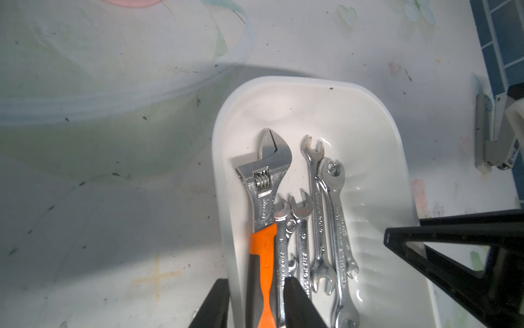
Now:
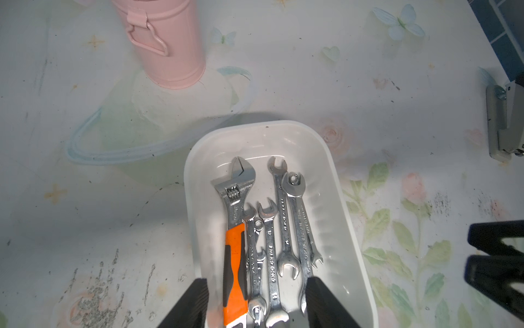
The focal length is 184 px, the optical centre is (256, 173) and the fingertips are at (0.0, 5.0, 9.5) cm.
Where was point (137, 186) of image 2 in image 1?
[31, 175]
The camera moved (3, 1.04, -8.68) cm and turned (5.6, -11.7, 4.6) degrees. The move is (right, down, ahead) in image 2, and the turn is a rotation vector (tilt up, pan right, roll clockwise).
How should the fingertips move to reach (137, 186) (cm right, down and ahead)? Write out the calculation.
In image 1: (31, 175)
Lens distortion: small
Corrected for the turn = (31, 175) rotated by (-5.6, 11.7, -4.6) degrees = (107, 205)
Parallax in x = 107 - 137 = -30 px
Pixels from centre = 107 - 256 = -149 px
Depth = (focal length × move right - pixels from centre × move ahead) / parallax = (184 × 3 - (-149) × (-8.68)) / (-30) = (552 - 1293.32) / (-30) = -741.32 / (-30) = 24.7 cm
Right of the camera = (x - centre x) × depth / focal length = (137 - 256) × 24.7 / 184 = -16.0 cm
Down from the camera = (y - centre y) × depth / focal length = (186 - 173) × 24.7 / 184 = 1.7 cm
From the fingertips = (right, down, depth) - fingertips = (-16.0, 1.7, 24.7) - (0.0, 5.0, 9.5) = (-16.0, -3.3, 15.2) cm
Is that point where the fingertips would close? no
